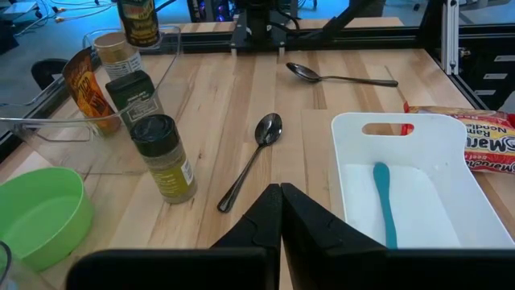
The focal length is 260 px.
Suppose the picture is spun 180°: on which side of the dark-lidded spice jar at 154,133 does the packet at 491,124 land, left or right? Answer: left
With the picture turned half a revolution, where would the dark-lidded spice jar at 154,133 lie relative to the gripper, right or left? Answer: right
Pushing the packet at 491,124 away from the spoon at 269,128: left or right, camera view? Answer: right
